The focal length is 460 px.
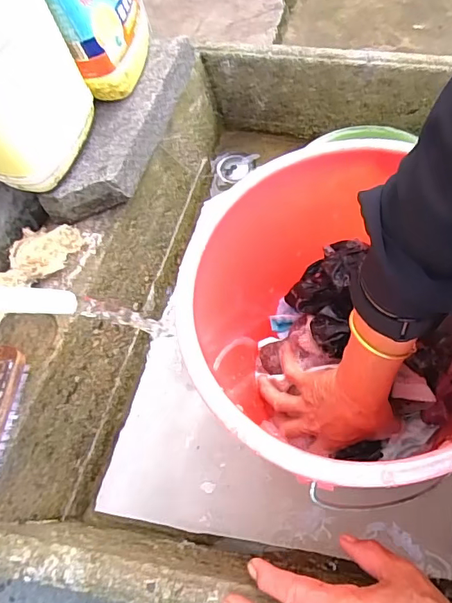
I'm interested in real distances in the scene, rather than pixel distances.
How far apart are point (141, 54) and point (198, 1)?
5.740 ft

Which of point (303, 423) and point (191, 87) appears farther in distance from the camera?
point (191, 87)

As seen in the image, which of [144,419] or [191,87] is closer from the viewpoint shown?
[144,419]

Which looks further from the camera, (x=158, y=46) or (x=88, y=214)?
(x=158, y=46)

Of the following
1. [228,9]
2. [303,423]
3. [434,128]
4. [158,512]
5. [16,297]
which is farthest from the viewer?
[228,9]

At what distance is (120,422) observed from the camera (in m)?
0.613

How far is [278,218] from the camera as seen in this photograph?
47.6 centimetres

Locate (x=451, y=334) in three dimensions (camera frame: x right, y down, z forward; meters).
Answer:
(0.183, 0.026, 0.339)

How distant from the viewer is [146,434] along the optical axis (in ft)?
1.968

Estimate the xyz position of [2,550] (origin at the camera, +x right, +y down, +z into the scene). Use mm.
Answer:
(-173, 201, 426)

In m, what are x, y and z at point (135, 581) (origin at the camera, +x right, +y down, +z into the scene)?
(-0.064, 0.218, 0.389)

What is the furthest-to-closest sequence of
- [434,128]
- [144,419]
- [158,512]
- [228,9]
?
[228,9] > [144,419] > [158,512] > [434,128]

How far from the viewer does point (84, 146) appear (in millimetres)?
567

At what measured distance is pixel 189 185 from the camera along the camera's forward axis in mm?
729

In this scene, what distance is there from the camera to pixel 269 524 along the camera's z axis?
20.60 inches

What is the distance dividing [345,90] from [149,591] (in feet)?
2.202

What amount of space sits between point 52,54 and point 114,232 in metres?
0.191

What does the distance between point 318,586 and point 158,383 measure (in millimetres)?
349

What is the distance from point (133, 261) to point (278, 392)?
0.818 ft

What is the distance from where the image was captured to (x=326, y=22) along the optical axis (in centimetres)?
196.8

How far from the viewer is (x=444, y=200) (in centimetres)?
23.6

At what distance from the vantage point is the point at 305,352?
1.633 ft

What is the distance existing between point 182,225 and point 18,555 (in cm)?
44.8
